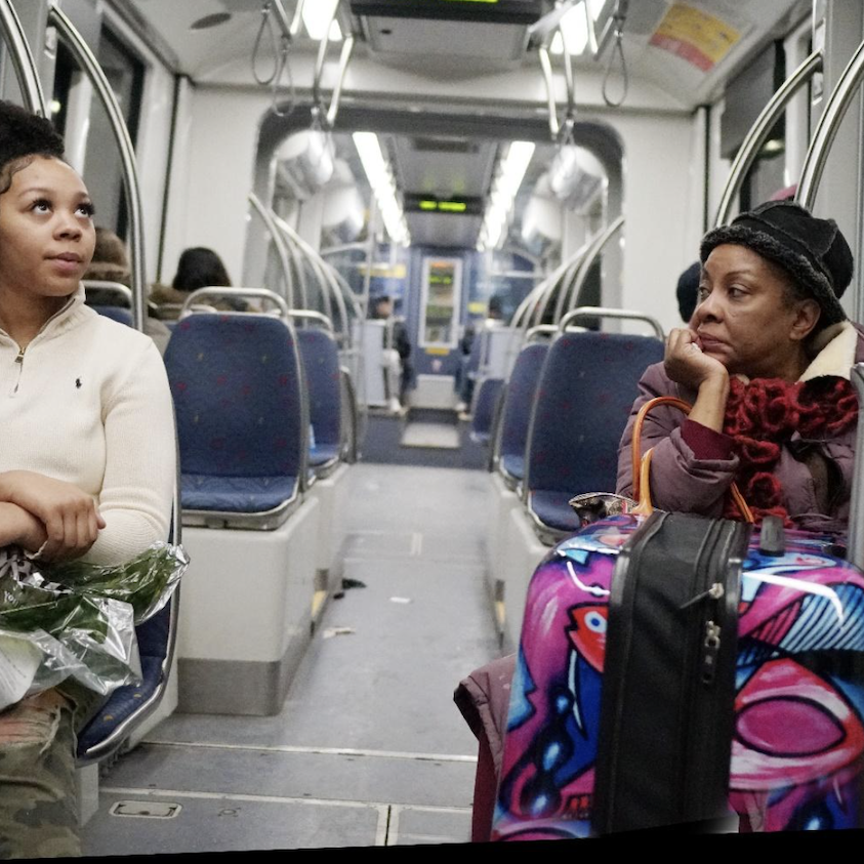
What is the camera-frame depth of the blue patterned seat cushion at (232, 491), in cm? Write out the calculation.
Edges: (180, 492), (296, 495)
Real size parallel to the image plane ≈ 33.0 cm
Apparent size = √((296 − 180)² + (495 − 492)²) = 116 px
Focal length ≈ 950 px
Distance = focal length × real size ÷ apparent size = 950 × 33.0 ÷ 116 = 270.3 cm
